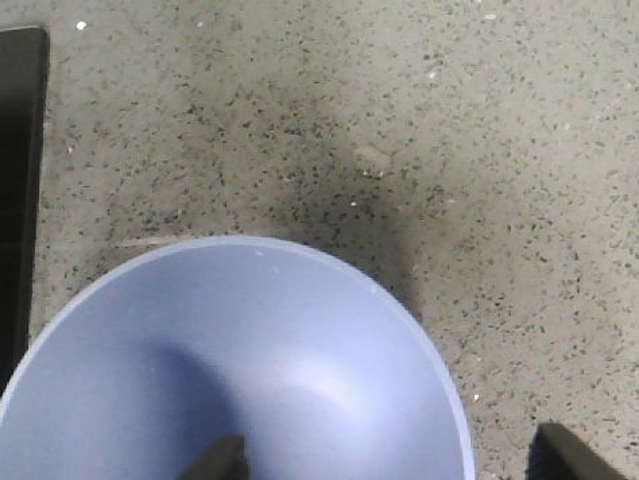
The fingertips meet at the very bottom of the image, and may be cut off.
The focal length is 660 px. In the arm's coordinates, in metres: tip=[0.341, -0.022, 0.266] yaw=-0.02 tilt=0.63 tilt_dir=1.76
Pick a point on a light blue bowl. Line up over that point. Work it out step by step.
Light blue bowl: pixel (259, 339)
Going straight down, the gripper lands at: (438, 475)
Offset right in the picture ≈ -0.071 m
Offset up in the picture ≈ 0.053 m
Picture right, in the arm's axes = (cos(yaw), sin(yaw)) = (cos(-0.02), sin(-0.02)) = (1.000, -0.020)
Picture up, in the arm's axes = (-sin(yaw), cos(yaw)) = (0.020, 1.000)
Move = offset right × picture right + offset up × picture up = -0.071 × (1.000, -0.020) + 0.053 × (0.020, 1.000) = (-0.070, 0.054) m
Goal = tip + move = (0.341, -0.022) + (-0.070, 0.054) = (0.271, 0.032) m
Distance to move = √((-0.070)² + 0.054²) = 0.088 m
Lined up already (within 0.02 m)? 0.088 ≥ 0.02, so no
